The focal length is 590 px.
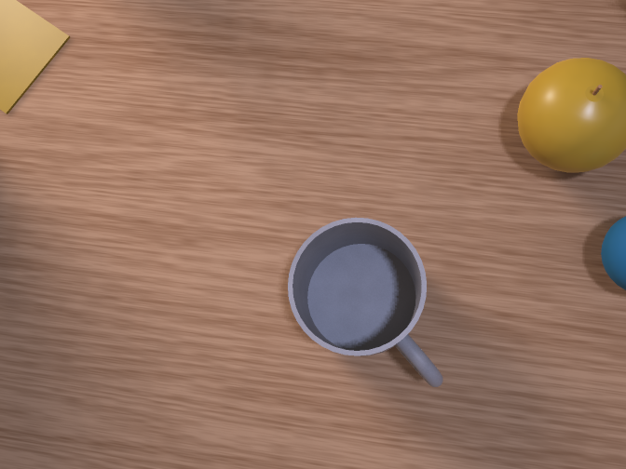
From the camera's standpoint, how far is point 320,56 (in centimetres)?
47.4

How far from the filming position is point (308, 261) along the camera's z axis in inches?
15.70

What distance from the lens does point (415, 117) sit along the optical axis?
17.88 inches

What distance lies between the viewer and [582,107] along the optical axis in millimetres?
368

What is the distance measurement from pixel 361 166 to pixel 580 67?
0.537 ft

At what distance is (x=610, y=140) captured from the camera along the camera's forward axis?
0.372m

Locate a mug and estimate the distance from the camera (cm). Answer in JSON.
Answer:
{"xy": [360, 291], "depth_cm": 42.8}

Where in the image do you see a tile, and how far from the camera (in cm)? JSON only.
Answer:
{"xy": [4, 52], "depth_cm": 50.7}

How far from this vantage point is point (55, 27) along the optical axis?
0.506 meters

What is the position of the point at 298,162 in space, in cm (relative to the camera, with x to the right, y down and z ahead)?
(-1.1, -5.6, 45.8)

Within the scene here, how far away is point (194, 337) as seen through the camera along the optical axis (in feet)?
1.444

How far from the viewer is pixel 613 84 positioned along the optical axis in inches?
14.56

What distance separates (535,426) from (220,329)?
0.231 m

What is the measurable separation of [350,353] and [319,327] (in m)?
0.078

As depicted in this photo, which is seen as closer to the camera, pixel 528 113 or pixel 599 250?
pixel 528 113

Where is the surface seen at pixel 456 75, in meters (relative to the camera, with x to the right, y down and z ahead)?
(0.112, -0.123, 0.457)

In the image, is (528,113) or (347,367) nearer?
(528,113)

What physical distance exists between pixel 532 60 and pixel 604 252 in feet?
0.528
